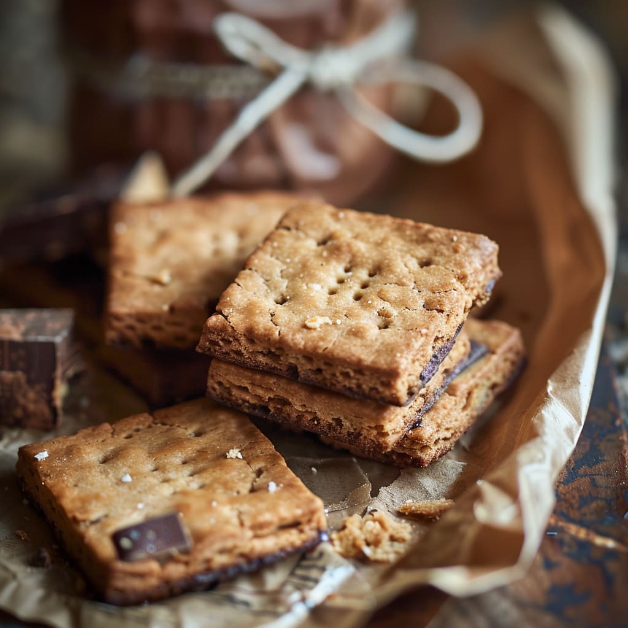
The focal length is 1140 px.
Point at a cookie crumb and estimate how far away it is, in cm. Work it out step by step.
Position in the image: (371, 538)
Endpoints: (332, 539), (410, 536)
Span in the image = √((410 − 332)² + (539 − 536)²) = 78 px
Real span ≈ 1.9 cm
Distance from the camera = focal length × real span ÷ span in the image = 1140 × 1.9 ÷ 78 = 27.8 cm
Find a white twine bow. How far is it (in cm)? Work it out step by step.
Position in the image: (343, 82)
Endpoints: (260, 92), (476, 97)
Span in the image = √((476 − 260)² + (97 − 92)²) = 216 px
Real span ≈ 7.4 cm
Distance from the camera = focal length × real span ÷ span in the image = 1140 × 7.4 ÷ 216 = 39.1 cm
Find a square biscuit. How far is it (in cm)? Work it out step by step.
Position in the image: (173, 499)
Endpoints: (27, 494), (321, 506)
Span in the image = √((321 − 27)² + (506 − 494)²) = 294 px
Real span ≈ 6.9 cm
Distance from the camera = focal length × real span ÷ span in the image = 1140 × 6.9 ÷ 294 = 26.8 cm
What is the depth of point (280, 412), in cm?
28.9
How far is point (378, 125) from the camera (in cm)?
39.9
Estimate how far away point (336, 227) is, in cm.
31.2
